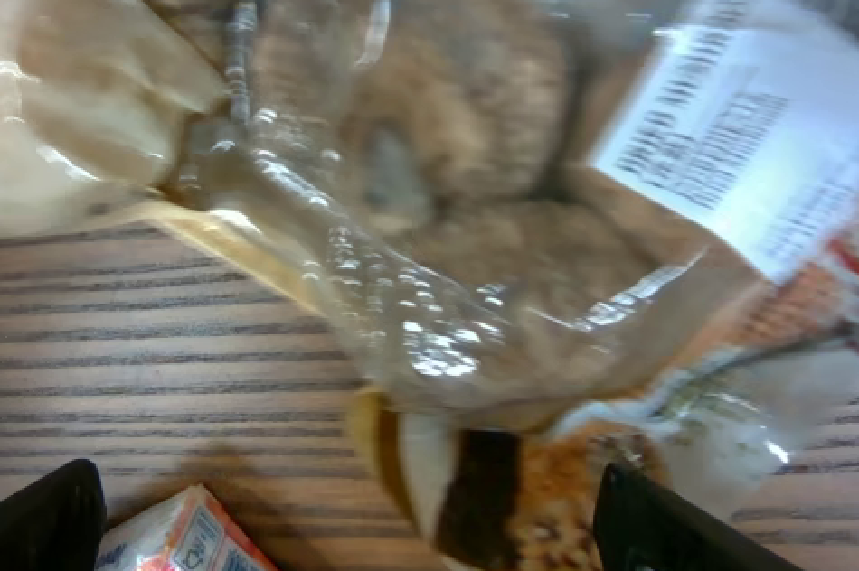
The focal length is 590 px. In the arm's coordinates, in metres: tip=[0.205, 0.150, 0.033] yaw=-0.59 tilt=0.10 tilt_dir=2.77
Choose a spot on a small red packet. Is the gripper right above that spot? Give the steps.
Small red packet: pixel (179, 555)
Going straight down, the gripper lands at: (367, 348)
Gap right in the image ≈ -0.045 m
Gap up in the image ≈ -0.054 m
Image right, in the arm's axes = (cos(yaw), sin(yaw)) = (cos(-0.59), sin(-0.59)) = (0.831, -0.556)
Image up, in the arm's axes = (-sin(yaw), cos(yaw)) = (0.556, 0.831)
Move = gap right × image right + gap up × image up = -0.045 × (0.831, -0.556) + (-0.054) × (0.556, 0.831) = (-0.067, -0.020) m
New position = tip + move = (0.205, 0.150) + (-0.067, -0.020) = (0.138, 0.130) m
Length of the move = √((-0.067)² + (-0.020)²) = 0.070 m
Lined up (within 0.02 m)? 0.070 ≥ 0.02, so no
